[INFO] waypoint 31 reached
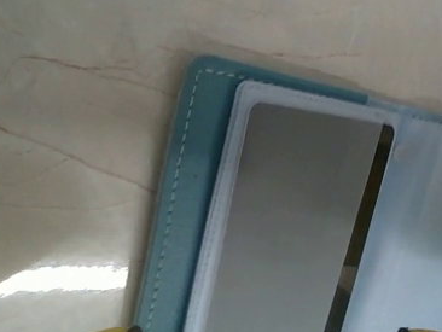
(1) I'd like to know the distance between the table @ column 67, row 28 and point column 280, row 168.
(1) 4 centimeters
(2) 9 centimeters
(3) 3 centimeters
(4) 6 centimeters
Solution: 4
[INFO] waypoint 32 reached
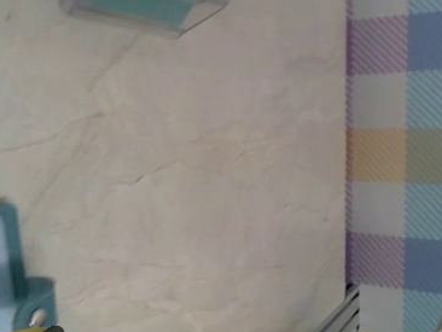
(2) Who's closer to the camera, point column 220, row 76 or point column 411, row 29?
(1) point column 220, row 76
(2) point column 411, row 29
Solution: 1
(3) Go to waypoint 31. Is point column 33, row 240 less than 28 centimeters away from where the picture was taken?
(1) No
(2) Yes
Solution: 2
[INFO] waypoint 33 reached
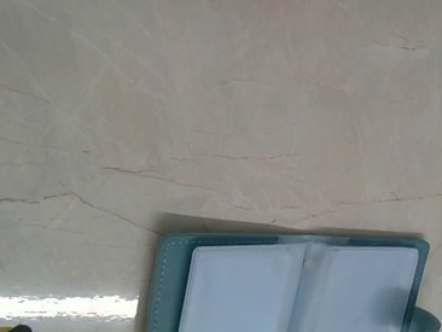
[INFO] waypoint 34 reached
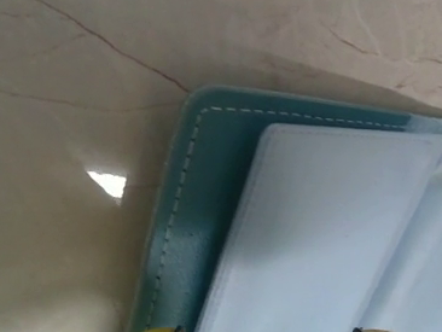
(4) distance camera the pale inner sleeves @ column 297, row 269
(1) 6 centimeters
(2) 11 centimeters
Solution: 2
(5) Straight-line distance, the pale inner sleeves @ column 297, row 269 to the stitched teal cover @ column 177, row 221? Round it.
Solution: 3 centimeters
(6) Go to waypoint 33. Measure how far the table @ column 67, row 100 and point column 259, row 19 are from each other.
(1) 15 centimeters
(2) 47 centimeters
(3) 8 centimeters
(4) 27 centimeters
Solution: 3
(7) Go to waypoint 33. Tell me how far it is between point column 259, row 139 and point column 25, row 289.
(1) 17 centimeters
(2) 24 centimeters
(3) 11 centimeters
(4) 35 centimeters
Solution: 3
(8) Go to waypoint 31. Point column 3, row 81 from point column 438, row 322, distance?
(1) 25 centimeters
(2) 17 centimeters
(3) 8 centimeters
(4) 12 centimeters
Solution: 2
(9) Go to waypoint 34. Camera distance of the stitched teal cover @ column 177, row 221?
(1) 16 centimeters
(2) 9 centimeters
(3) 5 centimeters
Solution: 2
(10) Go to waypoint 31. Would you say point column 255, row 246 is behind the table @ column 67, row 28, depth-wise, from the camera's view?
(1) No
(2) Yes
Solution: 2
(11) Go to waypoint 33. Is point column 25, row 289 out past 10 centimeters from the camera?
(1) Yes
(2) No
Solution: 1
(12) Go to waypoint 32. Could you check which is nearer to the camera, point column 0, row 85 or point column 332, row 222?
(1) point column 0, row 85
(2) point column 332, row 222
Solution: 1
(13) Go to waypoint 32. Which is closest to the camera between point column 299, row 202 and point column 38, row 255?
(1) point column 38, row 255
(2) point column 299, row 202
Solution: 1
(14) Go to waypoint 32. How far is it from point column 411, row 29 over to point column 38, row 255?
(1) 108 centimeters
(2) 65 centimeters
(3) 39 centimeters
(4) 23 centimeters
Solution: 2
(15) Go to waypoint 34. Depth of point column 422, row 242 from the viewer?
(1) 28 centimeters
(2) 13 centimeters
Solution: 2
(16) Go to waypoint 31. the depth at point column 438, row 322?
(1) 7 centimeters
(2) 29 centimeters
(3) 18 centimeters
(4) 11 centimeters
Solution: 3
